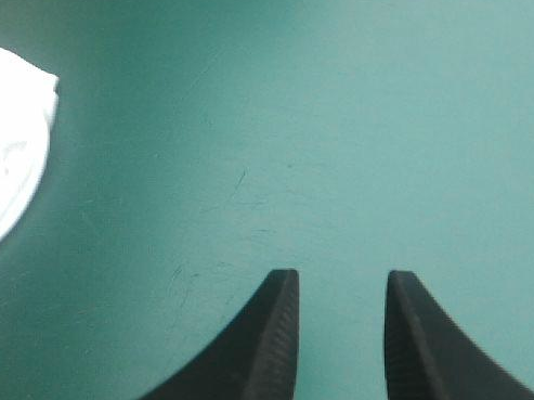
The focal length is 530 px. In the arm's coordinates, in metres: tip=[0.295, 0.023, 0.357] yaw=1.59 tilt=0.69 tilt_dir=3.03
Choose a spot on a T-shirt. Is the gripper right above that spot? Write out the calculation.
T-shirt: at (13, 140)
Spot straight below the gripper: (295, 333)
Gap right in the picture ≈ -0.215 m
Gap up in the picture ≈ 0.133 m
Picture right, in the arm's axes = (cos(yaw), sin(yaw)) = (cos(1.59), sin(1.59)) = (-0.019, 1.000)
Picture up, in the arm's axes = (-sin(yaw), cos(yaw)) = (-1.000, -0.019)
Move = gap right * picture right + gap up * picture up = -0.215 * (-0.019, 1.000) + 0.133 * (-1.000, -0.019) = (-0.129, -0.218) m
Target = tip + move = (0.295, 0.023) + (-0.129, -0.218) = (0.166, -0.195) m
Distance to move = sqrt((-0.129)^2 + (-0.218)^2) = 0.253 m
Lined up (within 0.02 m)? 0.253 >= 0.02, so no
